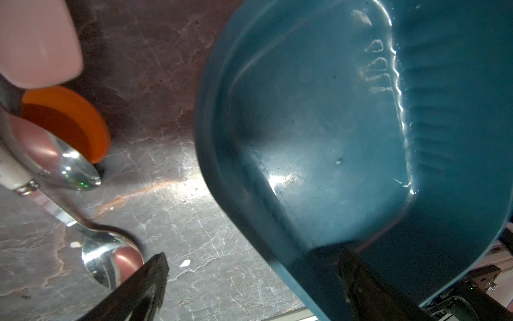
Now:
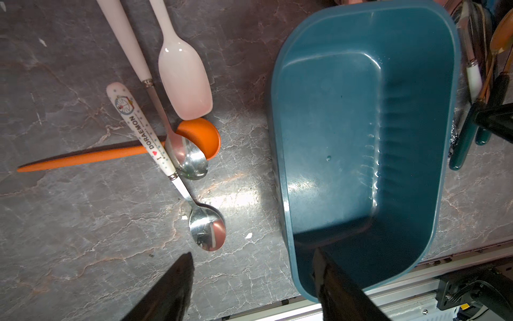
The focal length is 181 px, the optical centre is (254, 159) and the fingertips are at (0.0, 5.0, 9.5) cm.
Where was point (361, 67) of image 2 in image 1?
[362, 17]
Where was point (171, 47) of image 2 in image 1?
out of view
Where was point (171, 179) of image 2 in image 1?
[21, 194]
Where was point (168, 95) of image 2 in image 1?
out of view
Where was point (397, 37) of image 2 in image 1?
out of view
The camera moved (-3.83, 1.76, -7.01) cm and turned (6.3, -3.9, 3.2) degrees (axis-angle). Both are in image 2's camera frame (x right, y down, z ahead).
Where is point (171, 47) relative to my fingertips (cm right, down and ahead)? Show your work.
Same point in image 1: out of view, so can't triangulate
Depth ≈ 15.2 cm
Right of the camera ≈ -7.0 cm
Down from the camera ≈ -8.8 cm
From the fingertips = (right, down, depth) − fingertips = (-7.0, -8.8, 15.2) − (0.0, 5.0, 9.5) = (-7.0, -13.8, 5.7) cm
Is that point where the fingertips would close? no
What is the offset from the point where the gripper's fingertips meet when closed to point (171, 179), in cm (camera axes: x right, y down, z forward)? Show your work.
Same point in image 1: (21, 194)
Lens distortion: small
Corrected for the turn = (21, 194) rotated by (-6.3, 3.9, -3.2) degrees = (48, 224)
Parallax in x = 48 − 171 = -123 px
Pixels from centre = 48 − 254 = -206 px
Depth = (focal length × move right − pixels from centre × move ahead) / parallax = (181 × (-3.83) − (-206) × (-7.01)) / (-123) = (-693.23 − 1444.06) / (-123) = -2137.29 / (-123) = 17.4 cm
Right of the camera = (x − centre x) × depth / focal length = (171 − 254) × 17.4 / 181 = -8.0 cm
Down from the camera = (y − centre y) × depth / focal length = (179 − 159) × 17.4 / 181 = 1.9 cm
From the fingertips = (right, down, depth) − fingertips = (-8.0, 1.9, 17.4) − (0.0, 5.0, 9.5) = (-8.0, -3.1, 7.9) cm
Is that point where the fingertips would close? no
